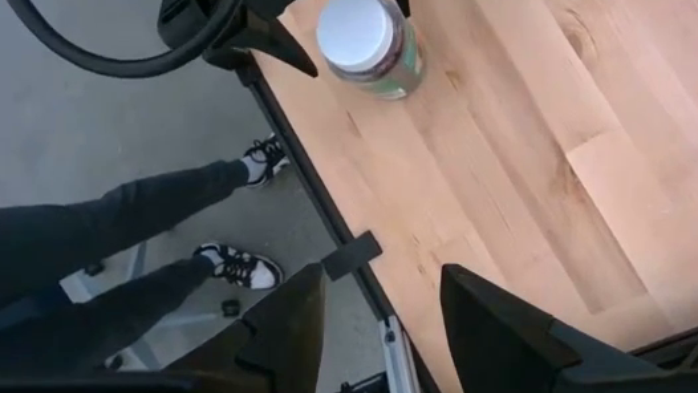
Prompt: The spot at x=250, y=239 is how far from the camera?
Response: 142.0 cm.

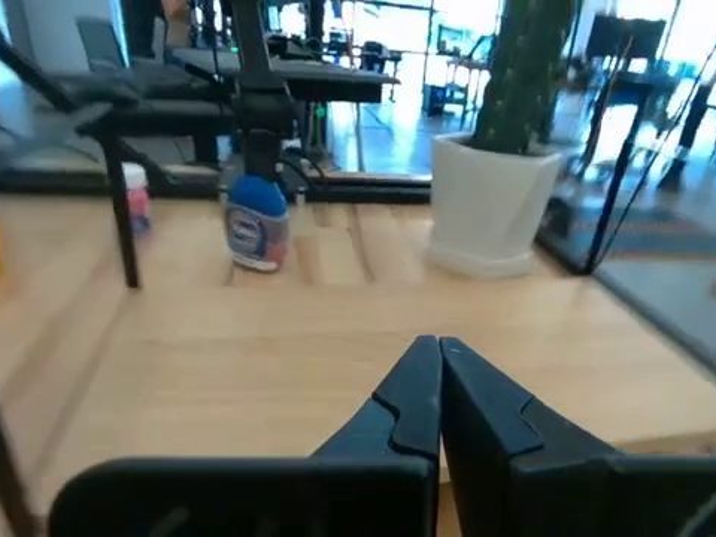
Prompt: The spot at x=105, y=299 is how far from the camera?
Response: 45.7 cm.

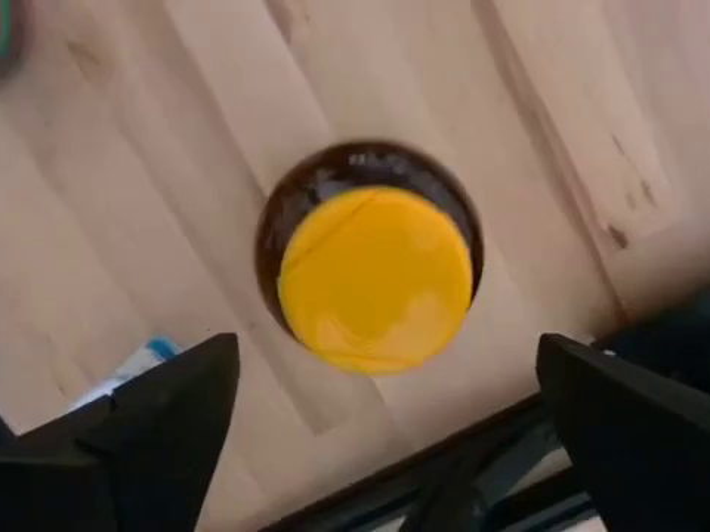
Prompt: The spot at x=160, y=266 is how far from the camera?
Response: 25.1 cm.

